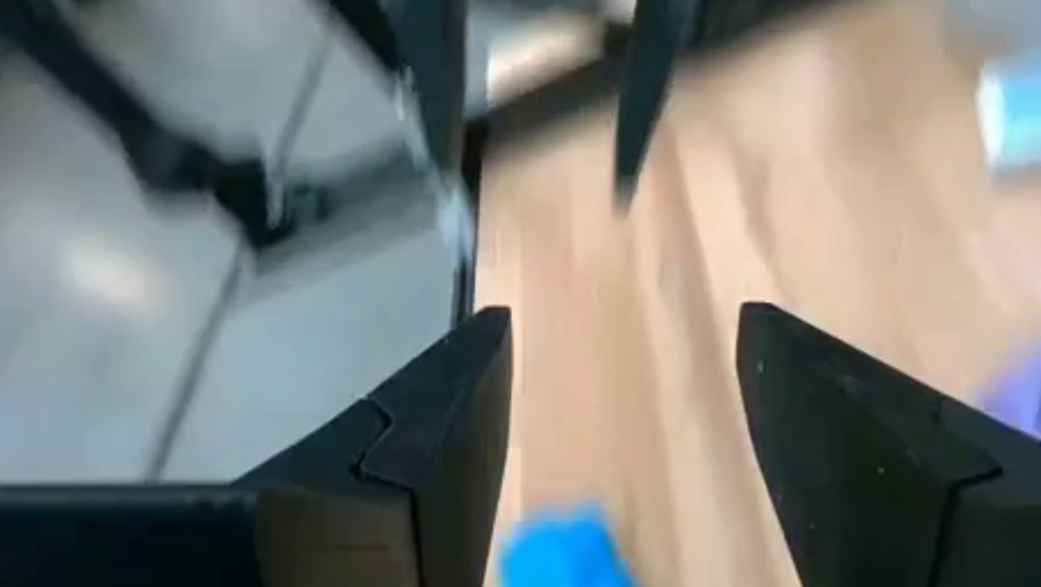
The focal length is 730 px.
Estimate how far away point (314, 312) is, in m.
2.148
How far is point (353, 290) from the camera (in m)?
2.136
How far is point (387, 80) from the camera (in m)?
0.616
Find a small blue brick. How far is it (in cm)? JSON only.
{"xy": [564, 576], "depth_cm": 35.6}
